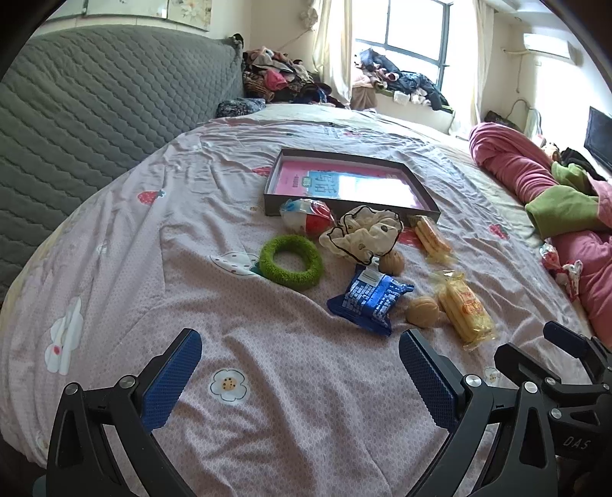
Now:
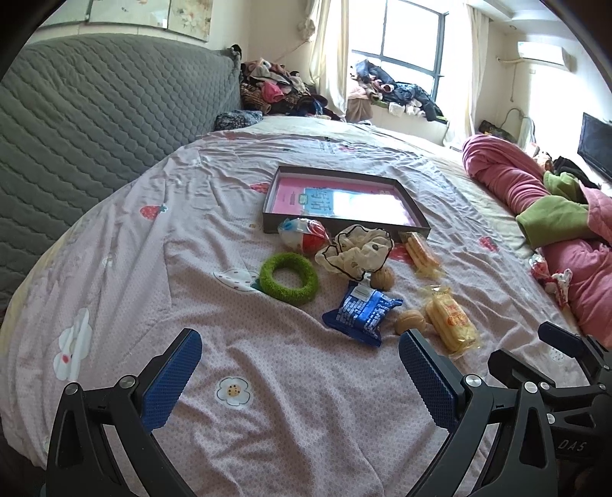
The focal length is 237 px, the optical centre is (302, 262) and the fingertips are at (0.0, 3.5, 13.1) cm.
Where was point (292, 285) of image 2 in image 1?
[294, 268]
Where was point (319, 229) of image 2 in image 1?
[324, 210]
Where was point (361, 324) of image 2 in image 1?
[370, 311]
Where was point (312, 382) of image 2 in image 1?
[315, 375]
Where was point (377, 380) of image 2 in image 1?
[387, 373]
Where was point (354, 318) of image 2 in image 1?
[361, 304]
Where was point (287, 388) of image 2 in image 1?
[287, 382]
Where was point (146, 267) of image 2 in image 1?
[140, 252]
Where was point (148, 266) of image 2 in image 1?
[143, 252]
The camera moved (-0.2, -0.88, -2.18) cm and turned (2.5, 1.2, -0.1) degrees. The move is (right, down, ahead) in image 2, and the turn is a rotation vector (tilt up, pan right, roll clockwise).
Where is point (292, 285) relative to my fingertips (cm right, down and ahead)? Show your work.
In image 1: (294, 268)
Lens distortion: small
Without the rotation = (294, 268) rotated by (-2.5, -1.2, 0.1) degrees = (289, 278)
Disparity in y = 278 - 285 = -7 px, too small to triangulate
Estimated depth ≈ 29.6 cm
Right of the camera = (x - centre x) × depth / focal length = (292 - 302) × 29.6 / 237 = -1.2 cm
Down from the camera = (y - centre y) × depth / focal length = (285 - 262) × 29.6 / 237 = 2.9 cm
Offset = (right, down, depth) - fingertips = (-1.2, 2.9, 29.6) - (0.0, 3.5, 13.1) = (-1.2, -0.6, 16.5) cm
Would the fingertips close on that exact spot? no
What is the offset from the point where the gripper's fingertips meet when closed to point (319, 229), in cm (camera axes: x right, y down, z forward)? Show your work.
In image 1: (324, 210)
Lens distortion: small
Without the rotation = (324, 210) rotated by (-2.5, -1.2, 0.1) degrees = (319, 221)
Disparity in y = 221 - 229 = -8 px, too small to triangulate
Estimated depth ≈ 33.1 cm
Right of the camera = (x - centre x) × depth / focal length = (319 - 302) × 33.1 / 237 = 2.4 cm
Down from the camera = (y - centre y) × depth / focal length = (229 - 262) × 33.1 / 237 = -4.6 cm
Offset = (right, down, depth) - fingertips = (2.4, -4.6, 33.1) - (0.0, 3.5, 13.1) = (2.4, -8.1, 20.0) cm
Would the fingertips close on that exact spot? no
